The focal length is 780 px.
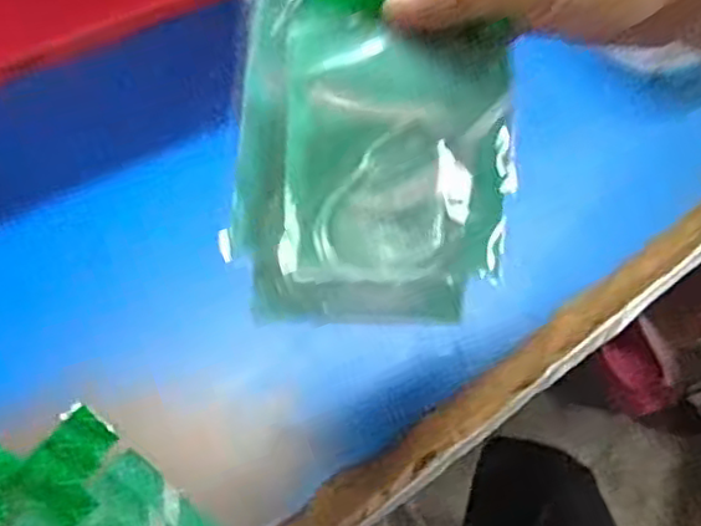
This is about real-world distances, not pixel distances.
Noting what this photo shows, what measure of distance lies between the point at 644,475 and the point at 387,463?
2.709 ft

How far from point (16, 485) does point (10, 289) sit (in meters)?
0.372

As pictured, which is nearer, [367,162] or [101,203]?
[367,162]

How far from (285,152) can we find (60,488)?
0.157m

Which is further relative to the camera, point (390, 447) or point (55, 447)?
point (390, 447)

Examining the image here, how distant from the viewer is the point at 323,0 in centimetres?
33.3

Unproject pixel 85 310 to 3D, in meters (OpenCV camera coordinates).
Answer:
(-0.219, 0.040, 0.644)

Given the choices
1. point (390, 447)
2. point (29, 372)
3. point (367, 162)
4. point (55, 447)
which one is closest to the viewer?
point (55, 447)

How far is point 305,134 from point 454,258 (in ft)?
0.279

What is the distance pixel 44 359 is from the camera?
62.2cm

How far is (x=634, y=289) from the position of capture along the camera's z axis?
0.511 m

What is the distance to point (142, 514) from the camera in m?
0.296

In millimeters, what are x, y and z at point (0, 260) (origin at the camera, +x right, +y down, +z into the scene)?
(-275, -1, 617)

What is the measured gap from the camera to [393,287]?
34.4 centimetres

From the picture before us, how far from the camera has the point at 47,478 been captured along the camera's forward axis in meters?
0.279

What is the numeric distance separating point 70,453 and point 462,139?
0.208m

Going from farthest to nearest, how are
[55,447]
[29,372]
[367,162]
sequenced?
1. [29,372]
2. [367,162]
3. [55,447]

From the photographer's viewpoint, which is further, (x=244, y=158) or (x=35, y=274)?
(x=35, y=274)

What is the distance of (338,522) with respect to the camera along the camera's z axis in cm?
42.5

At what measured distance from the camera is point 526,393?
1.569ft

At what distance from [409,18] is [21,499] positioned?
0.245m

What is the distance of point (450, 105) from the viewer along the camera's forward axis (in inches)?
13.52

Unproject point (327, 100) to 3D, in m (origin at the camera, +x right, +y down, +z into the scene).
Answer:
(-0.009, -0.067, 0.329)
